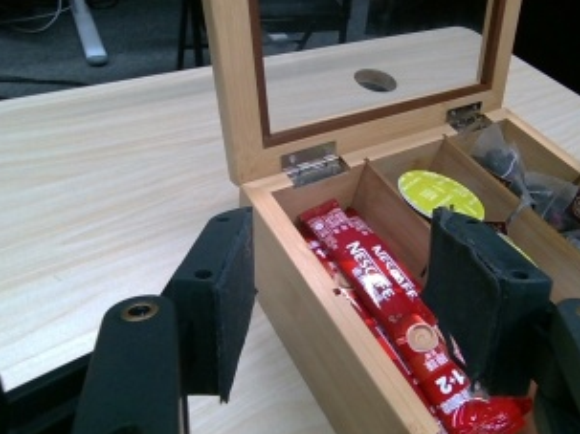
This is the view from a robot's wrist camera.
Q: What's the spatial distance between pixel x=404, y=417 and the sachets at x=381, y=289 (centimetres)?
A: approx. 7.0 centimetres
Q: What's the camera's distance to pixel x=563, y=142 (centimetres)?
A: approx. 43.1 centimetres
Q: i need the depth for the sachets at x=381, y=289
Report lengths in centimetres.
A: approx. 21.2 centimetres
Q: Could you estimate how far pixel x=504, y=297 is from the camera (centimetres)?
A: approx. 7.1 centimetres
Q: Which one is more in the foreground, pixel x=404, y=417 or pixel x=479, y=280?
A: pixel x=479, y=280
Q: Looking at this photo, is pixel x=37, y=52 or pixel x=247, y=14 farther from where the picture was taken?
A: pixel x=37, y=52
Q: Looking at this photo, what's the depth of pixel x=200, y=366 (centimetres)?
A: approx. 7.7 centimetres
